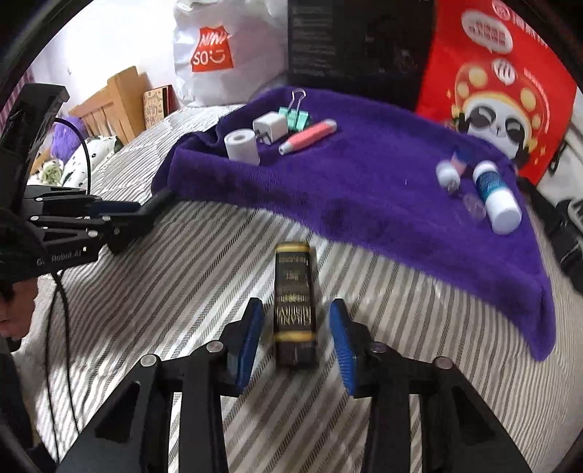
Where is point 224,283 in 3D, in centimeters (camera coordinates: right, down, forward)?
(-4.6, 2.4, 13.6)

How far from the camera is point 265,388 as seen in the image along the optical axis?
0.328 feet

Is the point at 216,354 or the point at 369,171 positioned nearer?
the point at 216,354

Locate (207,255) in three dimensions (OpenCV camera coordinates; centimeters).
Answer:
(-6.2, 0.6, 14.9)

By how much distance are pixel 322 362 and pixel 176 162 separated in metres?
0.191

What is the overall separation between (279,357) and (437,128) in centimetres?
29.5

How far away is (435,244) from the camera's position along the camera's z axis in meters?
0.113

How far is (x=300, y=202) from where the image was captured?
5.51 inches

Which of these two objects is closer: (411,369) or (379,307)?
(411,369)

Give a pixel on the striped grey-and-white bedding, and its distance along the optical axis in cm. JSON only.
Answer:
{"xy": [182, 276], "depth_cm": 13.9}

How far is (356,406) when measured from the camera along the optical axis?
0.303ft

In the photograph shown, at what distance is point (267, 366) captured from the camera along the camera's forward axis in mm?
107

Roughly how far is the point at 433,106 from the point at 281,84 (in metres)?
0.251

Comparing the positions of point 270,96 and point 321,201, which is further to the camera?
point 270,96

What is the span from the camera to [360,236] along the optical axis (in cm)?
13.7

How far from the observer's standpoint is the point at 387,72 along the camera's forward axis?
0.222 metres

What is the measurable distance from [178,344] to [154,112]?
802mm

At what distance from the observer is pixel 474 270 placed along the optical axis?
107mm
